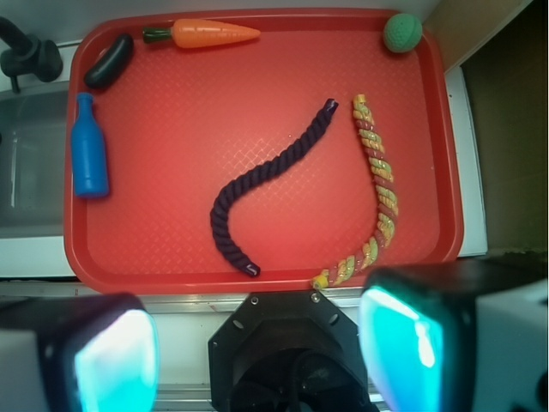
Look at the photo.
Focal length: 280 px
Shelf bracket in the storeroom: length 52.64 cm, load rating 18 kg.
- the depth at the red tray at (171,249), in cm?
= 29.1
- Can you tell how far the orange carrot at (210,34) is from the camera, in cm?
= 29.9
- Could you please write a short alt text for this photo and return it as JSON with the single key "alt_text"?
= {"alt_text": "Overhead view of a red tray holding two twisted ropes and several small toy-like items, with a gripper at the bottom edge."}
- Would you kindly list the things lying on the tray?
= Carrot, dark cucumber-like item, blue bottle, green ball, two ropes
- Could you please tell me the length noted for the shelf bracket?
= 52.64 cm
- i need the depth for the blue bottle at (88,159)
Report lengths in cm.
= 27.4
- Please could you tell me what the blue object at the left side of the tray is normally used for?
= A bottle is normally used for holding liquids.
